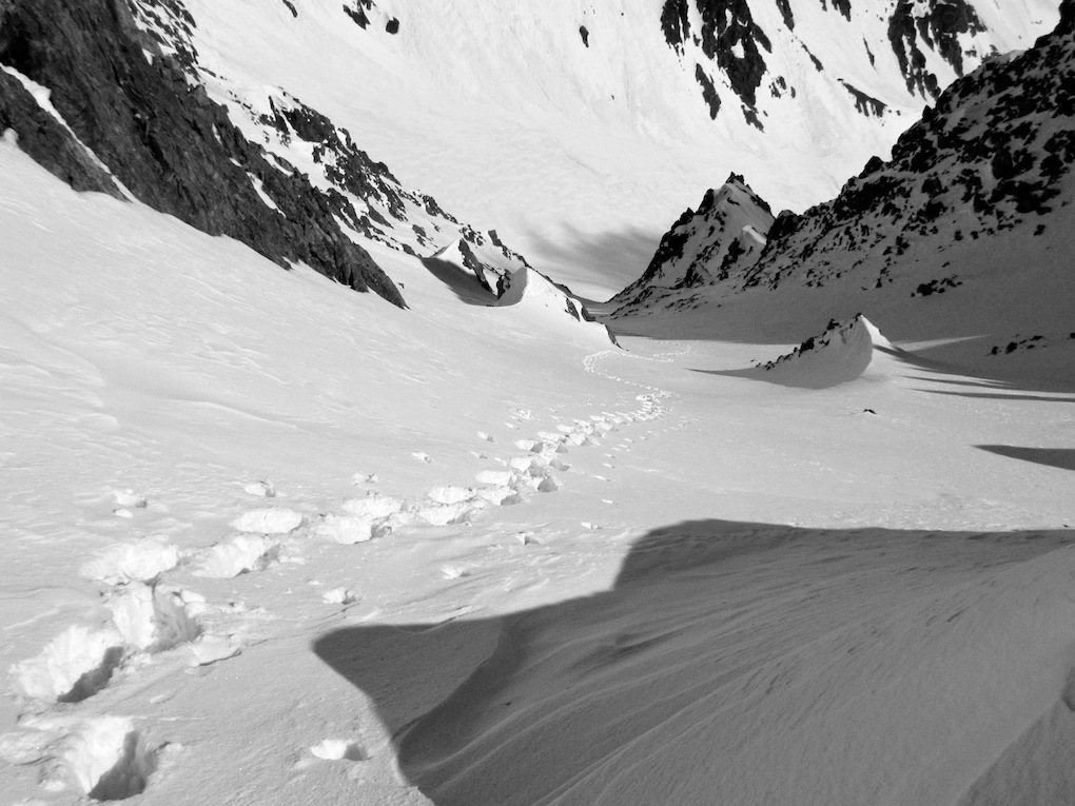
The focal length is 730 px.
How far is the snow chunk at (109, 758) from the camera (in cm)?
208.4
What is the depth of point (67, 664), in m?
2.441
